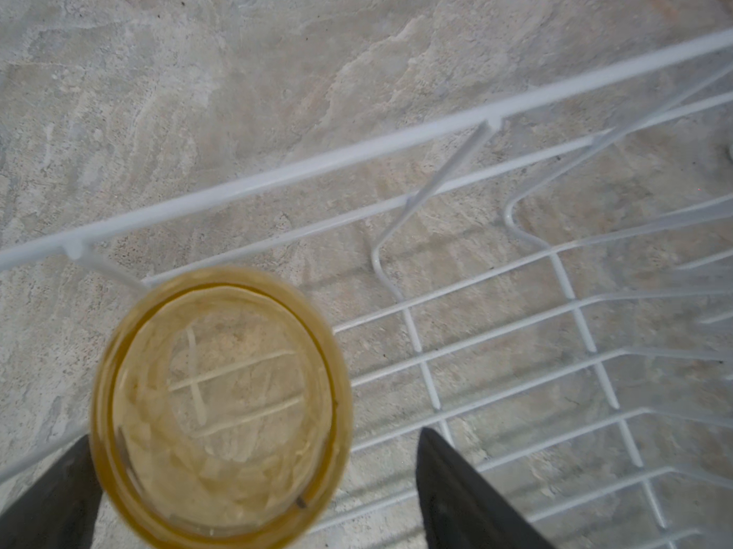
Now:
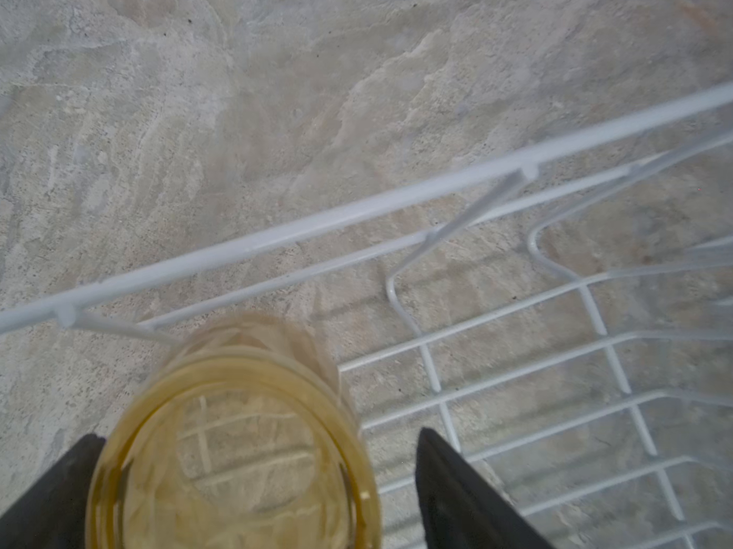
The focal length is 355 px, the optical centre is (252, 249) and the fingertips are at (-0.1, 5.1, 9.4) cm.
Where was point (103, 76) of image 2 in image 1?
[98, 56]
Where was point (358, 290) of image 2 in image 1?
[345, 261]
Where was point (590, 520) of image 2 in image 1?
[560, 473]
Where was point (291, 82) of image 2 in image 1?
[282, 63]
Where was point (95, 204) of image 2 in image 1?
[91, 180]
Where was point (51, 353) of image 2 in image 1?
[49, 323]
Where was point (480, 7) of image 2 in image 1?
out of view
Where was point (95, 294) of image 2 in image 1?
[102, 229]
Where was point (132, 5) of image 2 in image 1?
out of view
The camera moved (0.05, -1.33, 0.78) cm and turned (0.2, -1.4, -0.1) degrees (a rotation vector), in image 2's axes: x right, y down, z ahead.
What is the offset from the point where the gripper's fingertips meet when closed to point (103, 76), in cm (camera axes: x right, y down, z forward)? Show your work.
Match in image 1: (98, 56)
Lens distortion: small, but non-square pixels can throw off triangulation
Depth by eye ≈ 21.4 cm
Right of the camera ≈ -9.0 cm
Down from the camera ≈ -9.8 cm
Offset = (right, down, depth) − fingertips = (-9.0, -9.8, 21.4) − (-0.1, 5.1, 9.4) = (-8.9, -14.9, 12.0) cm
Would closing now pinch that exact spot? no
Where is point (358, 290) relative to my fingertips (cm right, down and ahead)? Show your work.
Match in image 1: (345, 261)
Lens distortion: small, but non-square pixels can throw off triangulation
Depth by eye ≈ 19.2 cm
Right of the camera = (x − centre x) × depth / focal length = (358 − 252) × 19.2 / 355 = 5.7 cm
Down from the camera = (y − centre y) × depth / focal length = (290 − 249) × 19.2 / 355 = 2.2 cm
Offset = (right, down, depth) − fingertips = (5.7, 2.2, 19.2) − (-0.1, 5.1, 9.4) = (5.8, -2.9, 9.8) cm
Would closing now pinch that exact spot? no
